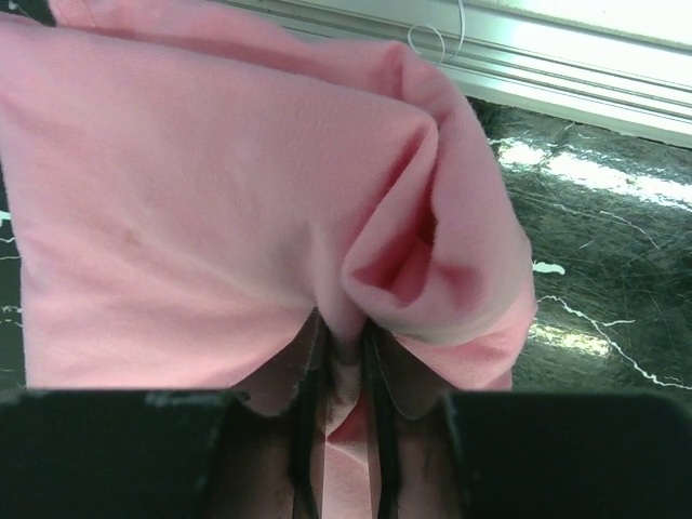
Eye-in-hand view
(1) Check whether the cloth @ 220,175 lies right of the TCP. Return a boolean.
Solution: false
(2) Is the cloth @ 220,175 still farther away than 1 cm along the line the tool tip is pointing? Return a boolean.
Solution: true
